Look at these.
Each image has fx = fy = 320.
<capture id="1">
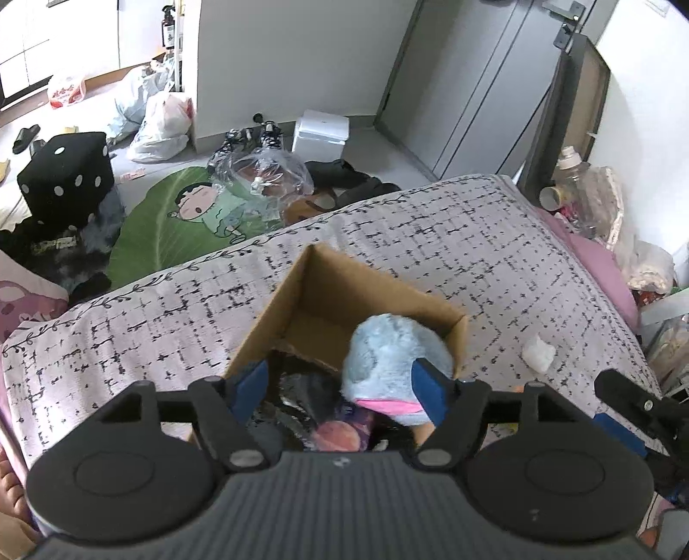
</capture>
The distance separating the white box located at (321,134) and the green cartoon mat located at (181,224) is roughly 607 mm.
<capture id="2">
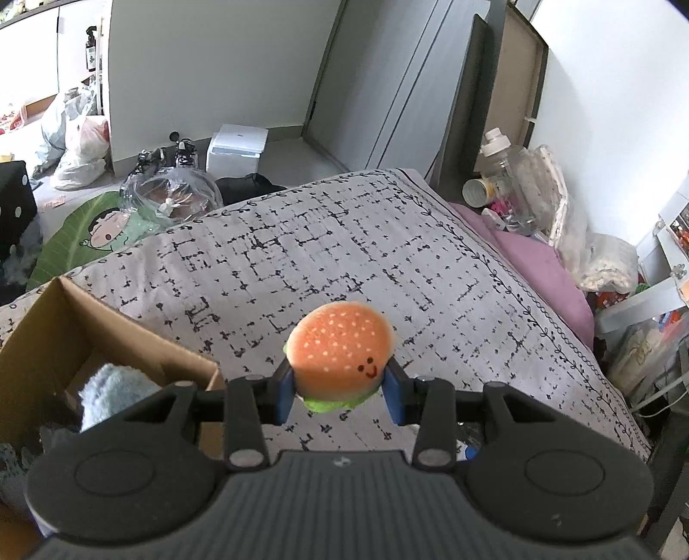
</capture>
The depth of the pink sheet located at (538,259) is 489 mm.
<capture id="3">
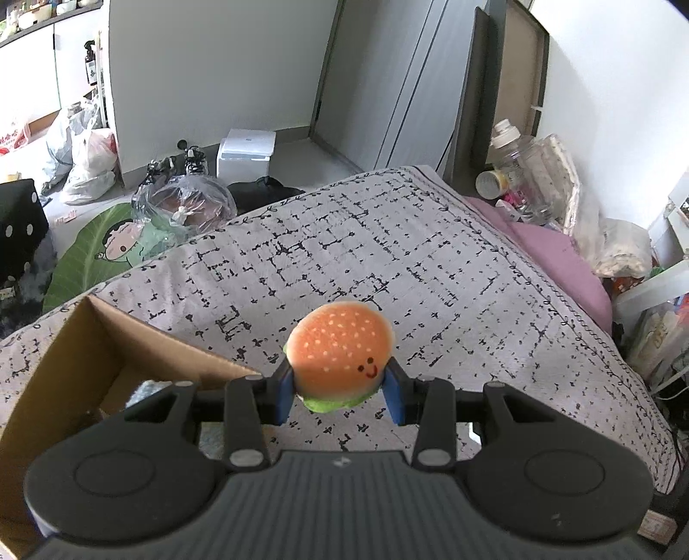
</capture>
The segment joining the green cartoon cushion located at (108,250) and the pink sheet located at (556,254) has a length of 1163 mm.
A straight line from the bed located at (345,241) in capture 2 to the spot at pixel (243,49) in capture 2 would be 1059 mm long.
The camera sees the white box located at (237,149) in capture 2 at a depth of 1018 mm.
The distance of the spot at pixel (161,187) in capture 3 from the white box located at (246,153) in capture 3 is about 324 mm.
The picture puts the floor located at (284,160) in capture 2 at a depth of 1291 mm.
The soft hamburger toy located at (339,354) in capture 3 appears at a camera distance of 129 mm.
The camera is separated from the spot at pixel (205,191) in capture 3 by 894 mm.
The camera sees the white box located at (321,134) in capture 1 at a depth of 1109 mm.
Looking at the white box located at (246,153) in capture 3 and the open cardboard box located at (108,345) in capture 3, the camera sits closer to the open cardboard box.
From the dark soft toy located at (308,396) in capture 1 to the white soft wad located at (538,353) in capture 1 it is 286 mm.
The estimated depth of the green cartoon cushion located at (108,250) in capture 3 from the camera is 810 mm.
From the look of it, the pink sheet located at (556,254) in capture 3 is 473 mm from the camera.
